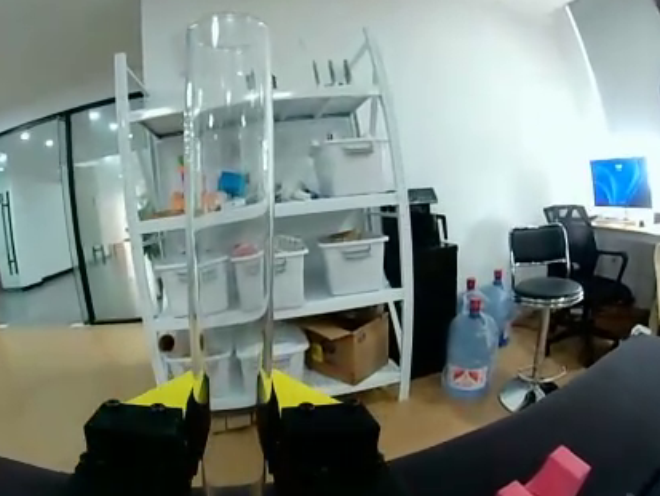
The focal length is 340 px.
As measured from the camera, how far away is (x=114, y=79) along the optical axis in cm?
250.7

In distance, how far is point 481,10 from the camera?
6.151 ft

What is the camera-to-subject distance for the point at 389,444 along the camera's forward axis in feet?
4.106

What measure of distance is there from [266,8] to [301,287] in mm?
1613

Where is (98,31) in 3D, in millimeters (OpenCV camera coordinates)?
(-1753, -1844, 1861)

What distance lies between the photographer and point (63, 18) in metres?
1.476

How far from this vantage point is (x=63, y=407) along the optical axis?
4.446 feet

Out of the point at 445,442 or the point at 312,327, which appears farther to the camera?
the point at 312,327

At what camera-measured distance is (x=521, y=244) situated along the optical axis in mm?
1435

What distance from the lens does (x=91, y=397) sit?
1517 mm

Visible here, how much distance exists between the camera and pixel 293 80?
5.634 feet

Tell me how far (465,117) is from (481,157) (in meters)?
0.268

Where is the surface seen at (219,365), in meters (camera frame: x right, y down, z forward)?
(-0.030, 0.034, 0.088)

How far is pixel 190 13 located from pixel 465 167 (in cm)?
190.3

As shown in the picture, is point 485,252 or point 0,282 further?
point 0,282

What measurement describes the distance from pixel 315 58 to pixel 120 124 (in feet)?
3.771

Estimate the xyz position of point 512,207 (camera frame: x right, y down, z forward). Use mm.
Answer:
(1273, -269, 2070)

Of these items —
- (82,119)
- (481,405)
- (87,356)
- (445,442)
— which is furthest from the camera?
(82,119)

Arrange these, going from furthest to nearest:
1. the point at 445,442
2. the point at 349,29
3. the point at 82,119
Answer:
the point at 82,119, the point at 349,29, the point at 445,442

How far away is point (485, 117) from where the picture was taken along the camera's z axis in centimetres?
196.5

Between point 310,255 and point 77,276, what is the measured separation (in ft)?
8.504

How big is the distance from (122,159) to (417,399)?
1753mm

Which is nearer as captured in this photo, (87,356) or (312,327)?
(312,327)
